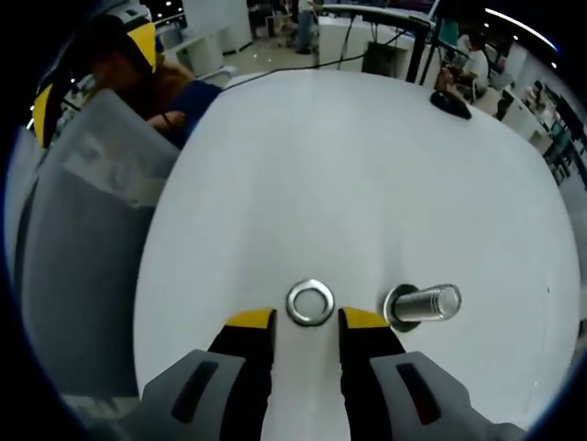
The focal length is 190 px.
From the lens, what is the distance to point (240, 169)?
0.187 meters

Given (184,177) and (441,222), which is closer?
(441,222)

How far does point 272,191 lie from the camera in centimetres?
17.3

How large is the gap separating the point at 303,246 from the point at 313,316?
54 mm

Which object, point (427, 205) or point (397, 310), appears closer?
point (397, 310)

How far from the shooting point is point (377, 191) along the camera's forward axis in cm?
16.9

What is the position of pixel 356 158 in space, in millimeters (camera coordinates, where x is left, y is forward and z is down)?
(-57, 188, -67)

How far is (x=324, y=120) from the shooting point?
0.218 m

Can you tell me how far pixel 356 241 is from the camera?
14.9 centimetres

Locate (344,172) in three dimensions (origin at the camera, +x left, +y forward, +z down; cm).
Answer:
(-4.2, 18.0, -4.9)

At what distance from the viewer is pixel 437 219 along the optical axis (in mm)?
154

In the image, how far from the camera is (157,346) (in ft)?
0.363

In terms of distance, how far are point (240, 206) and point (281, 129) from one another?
0.112m

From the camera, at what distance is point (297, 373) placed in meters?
0.107

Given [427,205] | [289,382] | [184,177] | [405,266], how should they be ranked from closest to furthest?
[289,382]
[405,266]
[427,205]
[184,177]

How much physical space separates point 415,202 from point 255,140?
0.185 meters

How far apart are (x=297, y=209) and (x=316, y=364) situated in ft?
0.404
